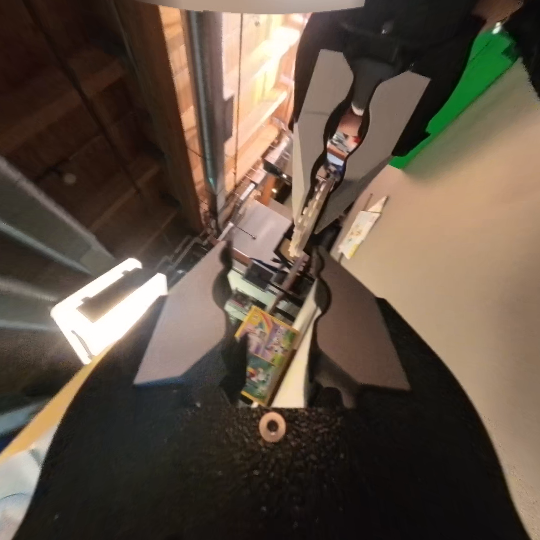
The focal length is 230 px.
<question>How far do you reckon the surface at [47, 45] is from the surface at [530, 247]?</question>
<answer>Roughly 323.3 cm.</answer>
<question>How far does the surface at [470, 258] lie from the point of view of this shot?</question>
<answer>Looks like 20.6 cm.</answer>
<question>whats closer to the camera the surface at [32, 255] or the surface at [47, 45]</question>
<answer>The surface at [47, 45].</answer>
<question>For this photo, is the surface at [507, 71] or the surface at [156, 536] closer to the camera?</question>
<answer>The surface at [156, 536] sits closer.</answer>
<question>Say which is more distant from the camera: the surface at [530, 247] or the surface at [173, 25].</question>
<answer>The surface at [173, 25] is farther.</answer>
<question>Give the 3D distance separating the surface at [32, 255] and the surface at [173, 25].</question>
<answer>About 297.2 cm apart.</answer>
